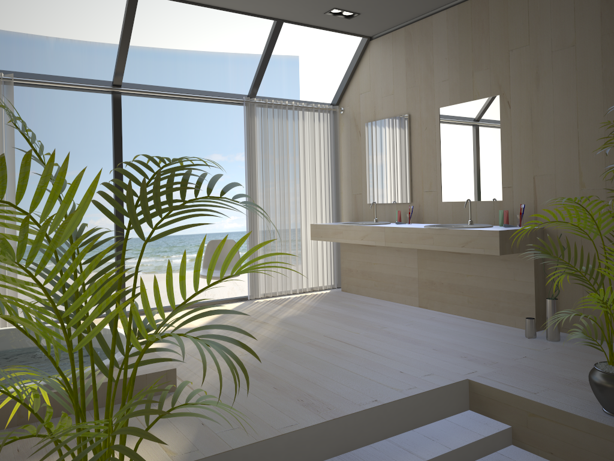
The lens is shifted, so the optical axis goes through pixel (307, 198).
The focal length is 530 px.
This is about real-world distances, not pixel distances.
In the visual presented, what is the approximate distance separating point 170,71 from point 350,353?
13.3m

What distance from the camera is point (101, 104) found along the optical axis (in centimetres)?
1453

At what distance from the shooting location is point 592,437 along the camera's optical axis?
7.79 feet

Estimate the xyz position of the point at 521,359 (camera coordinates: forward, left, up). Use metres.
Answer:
(3.29, -1.33, -1.00)

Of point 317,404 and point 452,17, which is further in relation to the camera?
point 452,17

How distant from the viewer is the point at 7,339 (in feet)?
12.4

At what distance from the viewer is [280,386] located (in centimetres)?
291

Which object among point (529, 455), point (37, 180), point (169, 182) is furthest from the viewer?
point (37, 180)

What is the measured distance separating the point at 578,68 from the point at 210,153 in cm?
1275

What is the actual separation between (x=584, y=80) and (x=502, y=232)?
122 centimetres

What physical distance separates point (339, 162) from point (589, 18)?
296cm

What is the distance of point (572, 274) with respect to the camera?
8.14ft

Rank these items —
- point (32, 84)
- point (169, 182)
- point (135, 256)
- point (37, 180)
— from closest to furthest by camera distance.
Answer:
point (169, 182) → point (32, 84) → point (37, 180) → point (135, 256)

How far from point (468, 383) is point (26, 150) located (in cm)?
1355

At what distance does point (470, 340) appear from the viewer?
3.77 meters

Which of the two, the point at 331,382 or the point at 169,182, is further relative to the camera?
the point at 331,382

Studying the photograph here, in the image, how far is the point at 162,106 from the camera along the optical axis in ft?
49.8

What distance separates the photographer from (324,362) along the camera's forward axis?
3.33m

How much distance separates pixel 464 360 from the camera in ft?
10.8

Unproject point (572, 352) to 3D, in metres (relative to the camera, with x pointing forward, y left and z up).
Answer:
(3.41, -1.70, -0.99)

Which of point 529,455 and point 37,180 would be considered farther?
point 37,180

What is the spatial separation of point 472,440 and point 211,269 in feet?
6.34

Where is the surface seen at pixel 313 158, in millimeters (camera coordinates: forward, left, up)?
(5897, -70, 449)
